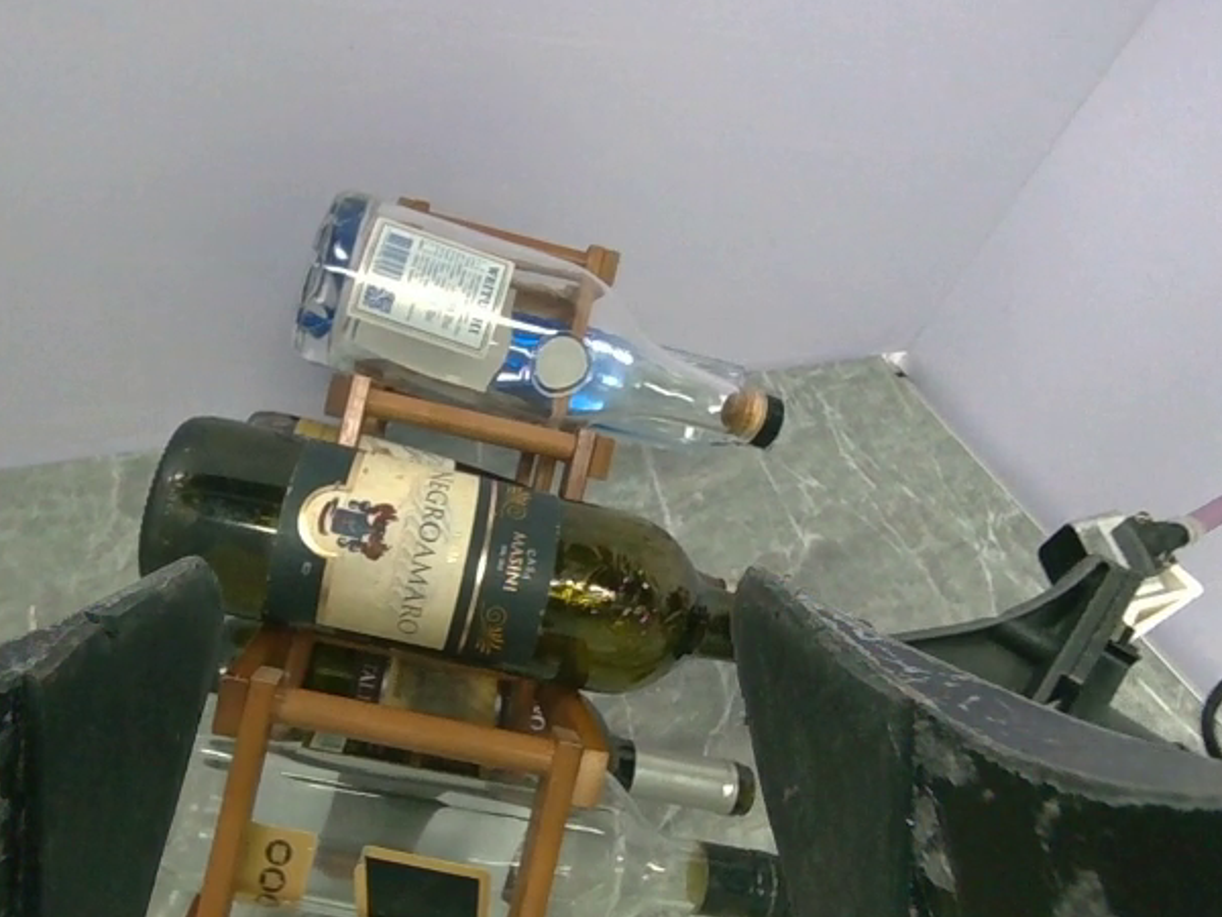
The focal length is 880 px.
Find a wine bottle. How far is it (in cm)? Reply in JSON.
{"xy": [436, 304], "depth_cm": 40.7}
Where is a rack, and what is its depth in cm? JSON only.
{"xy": [557, 752], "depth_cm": 29.3}
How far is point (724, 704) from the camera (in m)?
0.601
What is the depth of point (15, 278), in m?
0.513
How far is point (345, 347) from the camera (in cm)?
41.4
